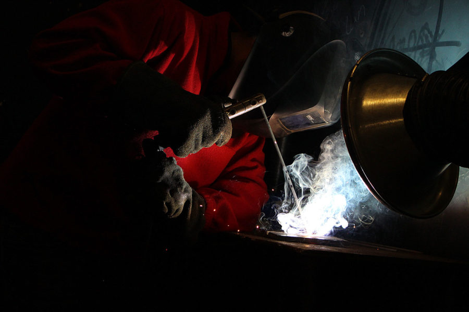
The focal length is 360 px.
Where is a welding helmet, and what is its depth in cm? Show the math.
Pixel: (293, 76)
Edge pixels: (268, 136), (317, 15)
Span in pixels = sqrt((317 - 268)**2 + (136 - 15)**2) = 131 px
Real span ~ 29.7 cm
Depth = focal length * real span / span in pixels = 360 * 29.7 / 131 = 81.6 cm
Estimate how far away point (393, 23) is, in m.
1.025
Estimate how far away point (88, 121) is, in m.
0.755
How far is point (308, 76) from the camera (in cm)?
81.7
